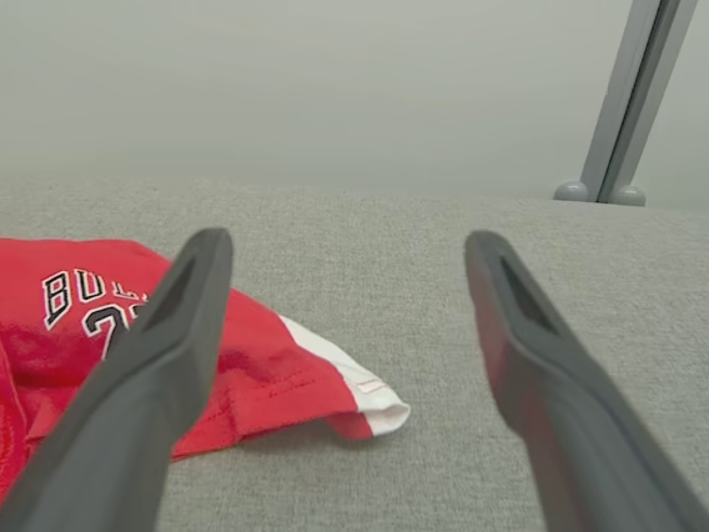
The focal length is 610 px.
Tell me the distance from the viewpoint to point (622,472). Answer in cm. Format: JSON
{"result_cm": 6.4}
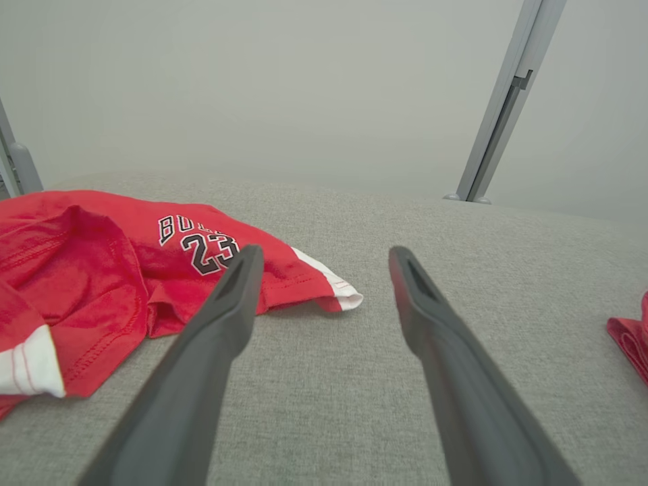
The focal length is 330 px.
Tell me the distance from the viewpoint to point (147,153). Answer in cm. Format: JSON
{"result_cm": 71.4}
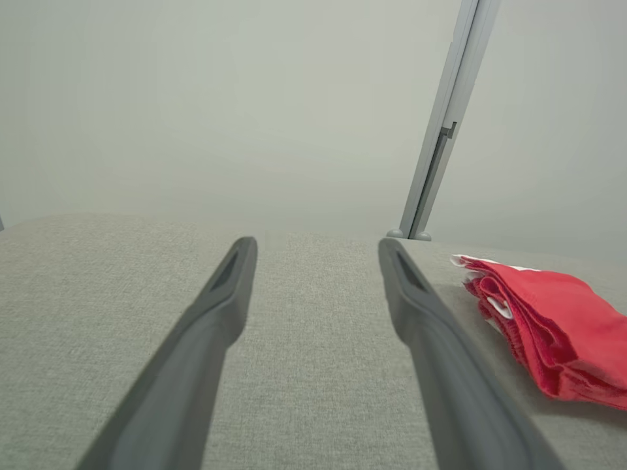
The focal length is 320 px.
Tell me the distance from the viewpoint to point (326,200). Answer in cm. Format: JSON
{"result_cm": 73.2}
